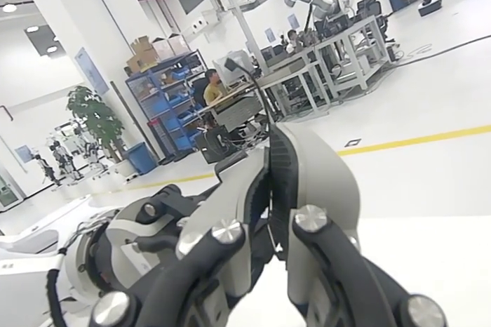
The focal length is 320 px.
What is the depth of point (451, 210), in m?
1.439
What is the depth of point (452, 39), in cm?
400.2
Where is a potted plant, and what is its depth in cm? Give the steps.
Location: (83, 102)
Endpoints: (72, 89), (124, 148)
Size in the image = √((124 - 72)² + (148 - 89)²) = 79 px
Actual size ≈ 125.3 cm
Distance = focal length · actual size / size in the image = 320 · 125.3 / 79 = 507.5 cm
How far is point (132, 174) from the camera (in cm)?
526.3
